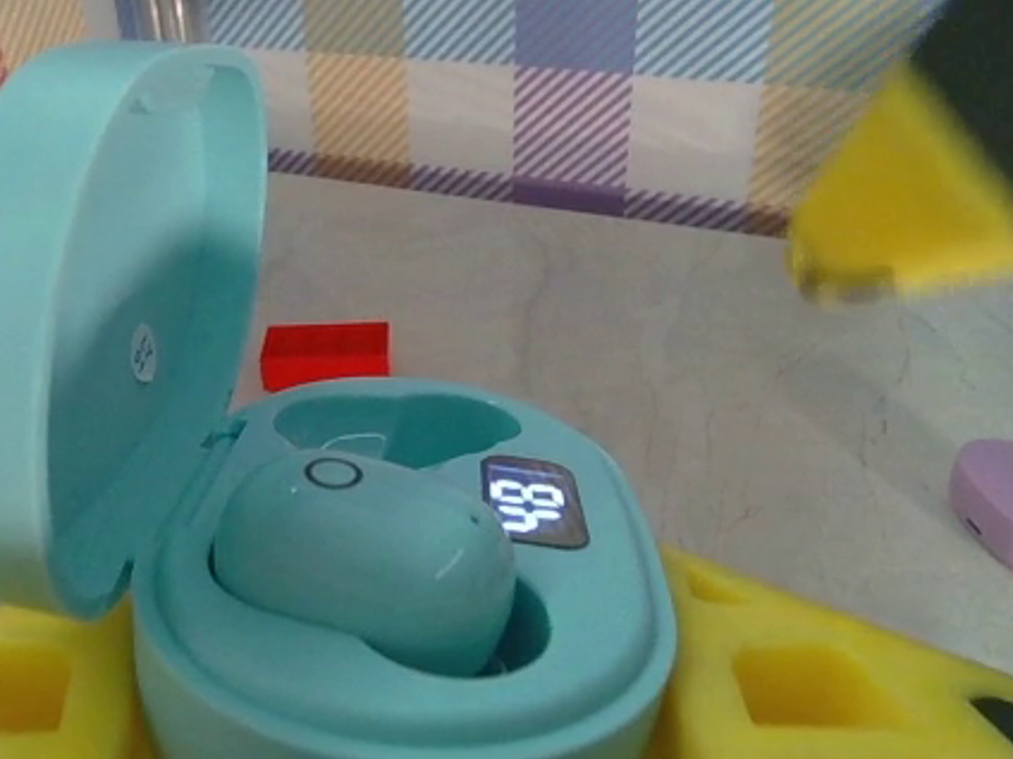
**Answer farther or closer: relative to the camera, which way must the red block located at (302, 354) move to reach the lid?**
closer

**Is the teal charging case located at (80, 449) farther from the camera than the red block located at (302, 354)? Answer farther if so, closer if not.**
closer

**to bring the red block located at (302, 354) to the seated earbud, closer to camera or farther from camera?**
closer

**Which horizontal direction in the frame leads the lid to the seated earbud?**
right

